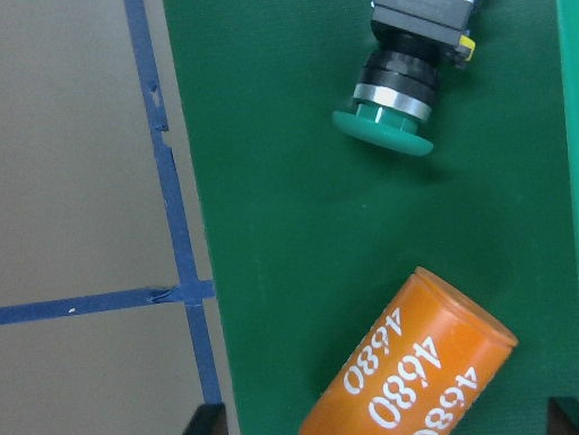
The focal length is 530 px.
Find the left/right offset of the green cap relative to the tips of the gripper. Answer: 0.3 cm to the right
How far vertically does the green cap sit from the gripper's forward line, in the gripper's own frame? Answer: 8.8 cm up
